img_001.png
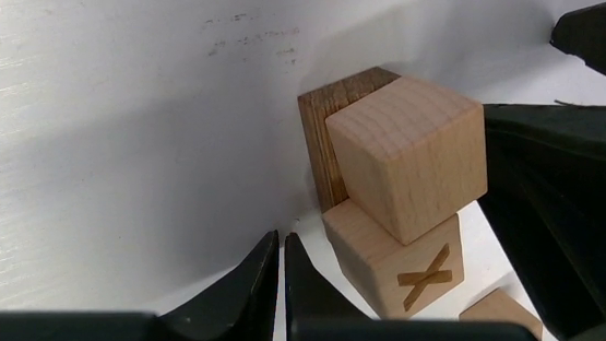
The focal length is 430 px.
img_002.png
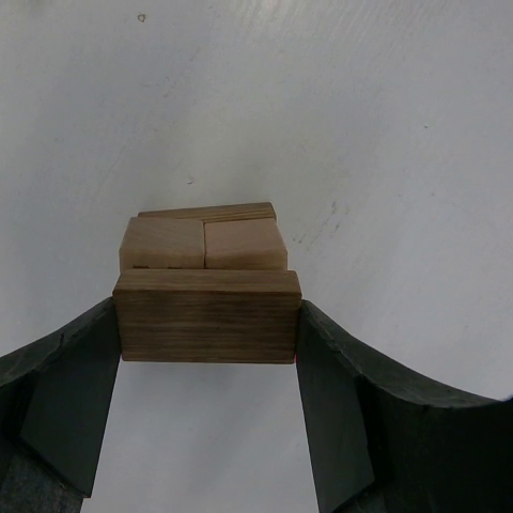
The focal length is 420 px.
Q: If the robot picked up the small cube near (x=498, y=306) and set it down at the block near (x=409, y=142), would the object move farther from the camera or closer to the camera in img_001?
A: closer
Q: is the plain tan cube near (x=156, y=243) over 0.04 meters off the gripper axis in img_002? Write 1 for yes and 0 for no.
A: 0
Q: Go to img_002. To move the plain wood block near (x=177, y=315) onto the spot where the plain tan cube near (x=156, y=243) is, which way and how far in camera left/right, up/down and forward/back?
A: 0.010 meters to the left, then 0.024 meters up, then 0.017 meters forward
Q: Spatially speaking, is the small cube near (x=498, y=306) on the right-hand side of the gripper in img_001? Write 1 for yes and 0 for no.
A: 1
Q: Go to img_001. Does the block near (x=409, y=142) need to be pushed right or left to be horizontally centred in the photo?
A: left
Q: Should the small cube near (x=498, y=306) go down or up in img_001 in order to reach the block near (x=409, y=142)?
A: up
